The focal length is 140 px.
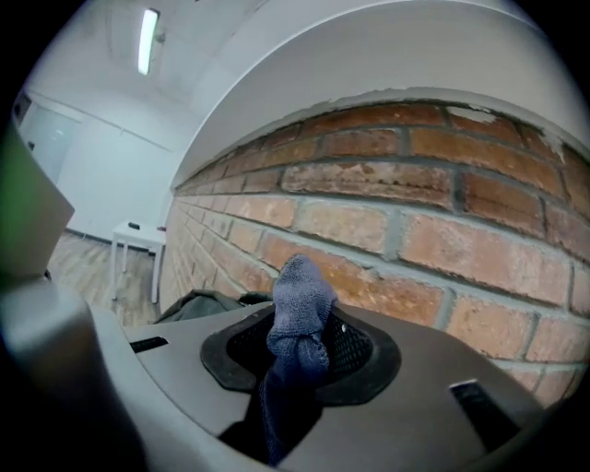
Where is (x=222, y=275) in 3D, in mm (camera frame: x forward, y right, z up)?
(270, -169, -87)

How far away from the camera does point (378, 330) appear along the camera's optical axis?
60 mm

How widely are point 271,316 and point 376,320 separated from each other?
0.218 feet

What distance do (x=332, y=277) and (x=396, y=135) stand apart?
0.190m

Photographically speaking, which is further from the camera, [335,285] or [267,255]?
[267,255]

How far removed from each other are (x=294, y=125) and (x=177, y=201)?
68.68 inches

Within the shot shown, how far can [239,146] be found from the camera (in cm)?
40.0

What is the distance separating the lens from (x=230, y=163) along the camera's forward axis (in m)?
0.404

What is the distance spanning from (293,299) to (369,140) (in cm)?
20.0

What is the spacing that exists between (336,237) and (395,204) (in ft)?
0.235

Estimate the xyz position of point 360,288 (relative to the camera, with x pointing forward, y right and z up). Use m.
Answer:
(0.125, 0.058, -0.052)

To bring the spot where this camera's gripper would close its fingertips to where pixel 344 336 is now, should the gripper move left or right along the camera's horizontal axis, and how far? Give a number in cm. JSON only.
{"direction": "right", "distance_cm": 3.3}

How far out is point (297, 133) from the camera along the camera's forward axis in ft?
0.778

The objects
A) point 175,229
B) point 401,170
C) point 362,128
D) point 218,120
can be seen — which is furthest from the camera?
point 175,229

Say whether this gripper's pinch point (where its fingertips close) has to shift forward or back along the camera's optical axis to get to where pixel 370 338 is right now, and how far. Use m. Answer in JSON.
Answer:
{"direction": "back", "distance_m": 0.051}

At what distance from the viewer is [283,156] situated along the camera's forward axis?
0.243m

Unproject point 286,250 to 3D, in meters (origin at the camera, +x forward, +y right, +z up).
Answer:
(0.188, -0.021, -0.021)

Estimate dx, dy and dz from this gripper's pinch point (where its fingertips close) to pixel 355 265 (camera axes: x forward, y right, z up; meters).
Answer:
(0.027, 0.061, 0.022)

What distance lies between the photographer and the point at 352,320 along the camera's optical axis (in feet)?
0.237

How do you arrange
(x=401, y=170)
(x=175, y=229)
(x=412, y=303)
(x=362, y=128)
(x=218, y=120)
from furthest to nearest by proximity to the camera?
(x=175, y=229) → (x=218, y=120) → (x=362, y=128) → (x=401, y=170) → (x=412, y=303)

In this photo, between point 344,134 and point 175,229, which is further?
point 175,229

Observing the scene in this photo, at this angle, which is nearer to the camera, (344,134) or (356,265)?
(356,265)

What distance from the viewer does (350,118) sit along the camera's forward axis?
6.84 inches

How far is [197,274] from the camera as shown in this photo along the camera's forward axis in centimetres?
36.4

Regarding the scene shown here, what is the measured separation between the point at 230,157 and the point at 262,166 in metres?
0.253

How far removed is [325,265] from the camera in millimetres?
151

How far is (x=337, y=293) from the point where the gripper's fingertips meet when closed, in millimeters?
54
